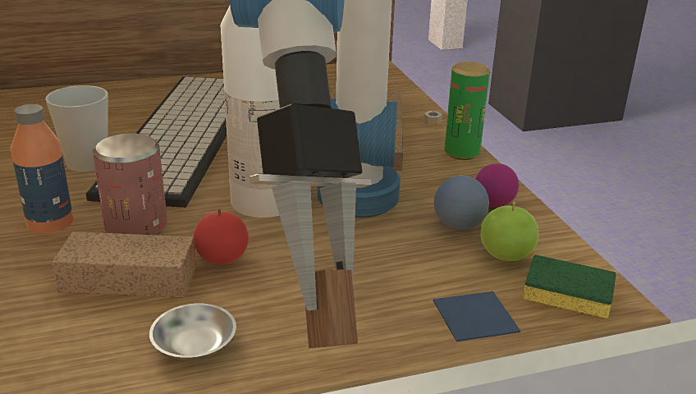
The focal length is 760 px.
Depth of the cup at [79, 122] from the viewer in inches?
39.5
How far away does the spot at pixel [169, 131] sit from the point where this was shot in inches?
44.4
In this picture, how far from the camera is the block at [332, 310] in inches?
23.4
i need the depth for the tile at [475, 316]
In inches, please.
30.7
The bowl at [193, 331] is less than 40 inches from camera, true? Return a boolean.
True
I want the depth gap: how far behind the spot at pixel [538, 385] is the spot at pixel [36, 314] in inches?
10.3
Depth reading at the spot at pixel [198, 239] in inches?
32.7
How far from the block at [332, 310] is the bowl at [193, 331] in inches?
8.3
